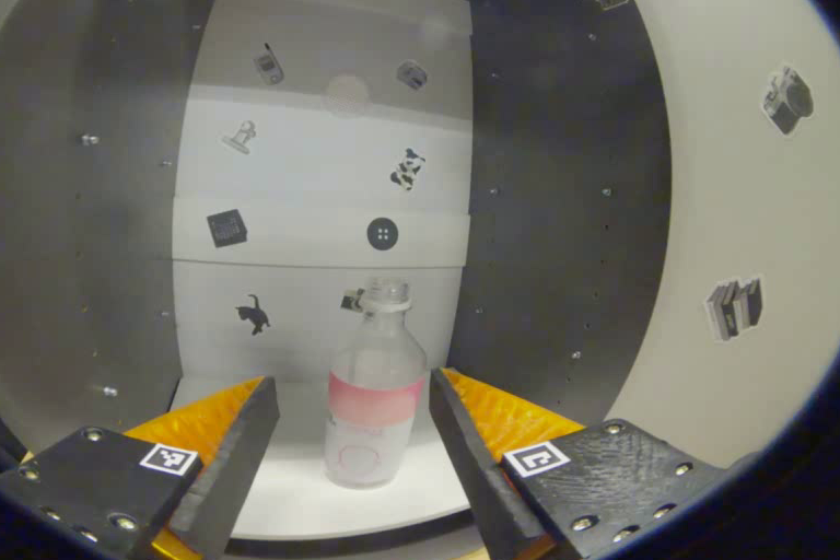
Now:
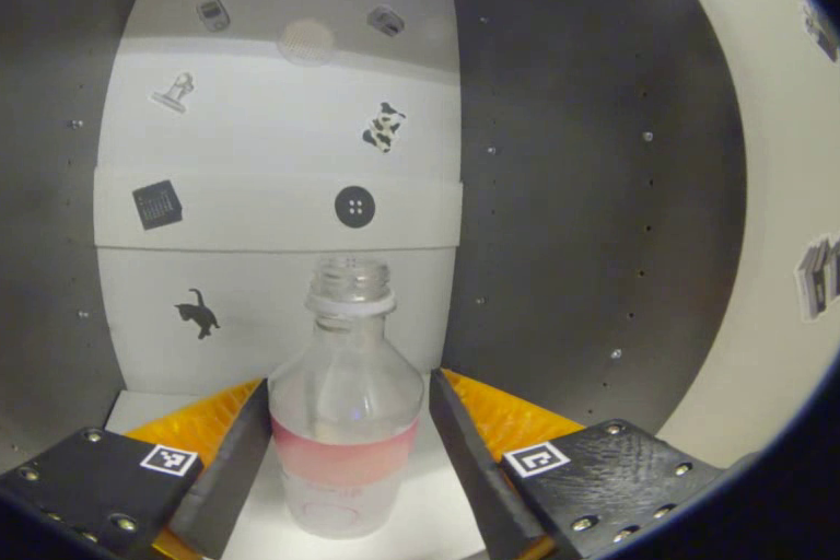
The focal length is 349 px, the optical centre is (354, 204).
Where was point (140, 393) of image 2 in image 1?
[196, 379]
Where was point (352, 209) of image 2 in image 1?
[380, 235]
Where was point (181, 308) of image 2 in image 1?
[240, 310]
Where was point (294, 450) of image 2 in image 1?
[342, 397]
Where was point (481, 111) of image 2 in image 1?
[488, 155]
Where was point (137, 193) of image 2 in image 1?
[210, 218]
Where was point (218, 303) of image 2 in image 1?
[269, 307]
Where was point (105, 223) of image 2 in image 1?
[182, 241]
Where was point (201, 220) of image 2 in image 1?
[261, 241]
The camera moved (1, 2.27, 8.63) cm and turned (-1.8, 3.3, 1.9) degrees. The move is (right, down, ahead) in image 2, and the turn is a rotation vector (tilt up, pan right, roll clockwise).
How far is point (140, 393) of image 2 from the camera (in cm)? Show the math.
In image 1: (196, 379)
Lens distortion: too large to triangulate
Depth by eye ≈ 25.6 cm
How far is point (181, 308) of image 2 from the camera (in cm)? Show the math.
In image 1: (240, 310)
Lens distortion: too large to triangulate
Depth by eye ≈ 27.8 cm
